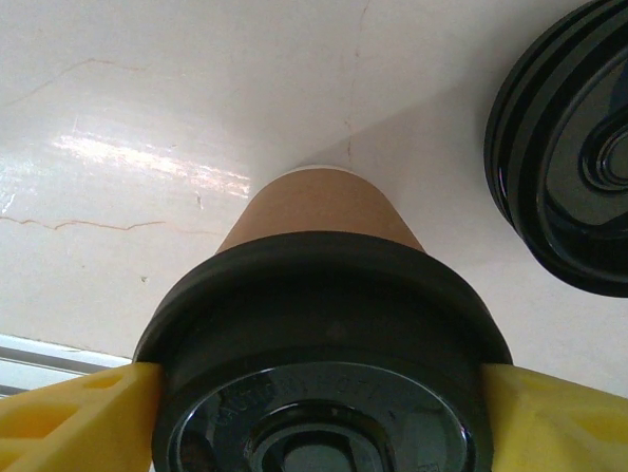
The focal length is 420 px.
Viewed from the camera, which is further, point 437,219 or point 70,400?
point 437,219

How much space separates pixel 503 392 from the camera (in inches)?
3.22

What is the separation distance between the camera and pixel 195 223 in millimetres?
174

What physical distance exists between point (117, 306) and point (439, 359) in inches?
6.66

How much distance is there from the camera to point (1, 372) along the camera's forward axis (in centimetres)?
22.0

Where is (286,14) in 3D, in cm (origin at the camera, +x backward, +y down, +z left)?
(-13.6, -7.4, 0.9)

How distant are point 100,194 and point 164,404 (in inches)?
4.70

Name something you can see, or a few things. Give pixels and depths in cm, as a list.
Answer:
- spare black lid (581, 150): 13.1 cm

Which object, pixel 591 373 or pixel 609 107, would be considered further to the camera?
pixel 591 373

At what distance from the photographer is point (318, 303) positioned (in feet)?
0.24

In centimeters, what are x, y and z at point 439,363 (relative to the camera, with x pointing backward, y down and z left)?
(-7.3, 2.2, -2.2)

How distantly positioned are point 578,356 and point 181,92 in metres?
0.22

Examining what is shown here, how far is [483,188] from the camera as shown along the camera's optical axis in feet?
0.54

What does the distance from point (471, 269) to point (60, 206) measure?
0.18 meters

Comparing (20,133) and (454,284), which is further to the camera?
(20,133)

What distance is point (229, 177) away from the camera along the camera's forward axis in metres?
0.16

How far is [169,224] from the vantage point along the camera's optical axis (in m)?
0.17

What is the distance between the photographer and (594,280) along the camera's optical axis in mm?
133
